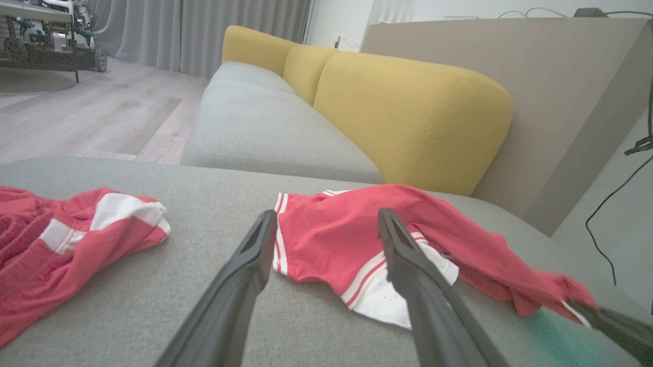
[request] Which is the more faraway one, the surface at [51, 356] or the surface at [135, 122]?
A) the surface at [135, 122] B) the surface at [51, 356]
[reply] A)
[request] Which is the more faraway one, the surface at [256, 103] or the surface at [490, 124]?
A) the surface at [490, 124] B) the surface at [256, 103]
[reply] B)
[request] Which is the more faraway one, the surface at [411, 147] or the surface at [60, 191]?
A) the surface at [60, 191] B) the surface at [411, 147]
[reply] B)
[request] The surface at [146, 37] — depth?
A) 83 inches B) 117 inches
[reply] B)
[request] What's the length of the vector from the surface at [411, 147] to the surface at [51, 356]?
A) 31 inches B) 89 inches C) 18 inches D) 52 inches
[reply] A)
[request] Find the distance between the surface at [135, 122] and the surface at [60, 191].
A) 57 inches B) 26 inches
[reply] A)
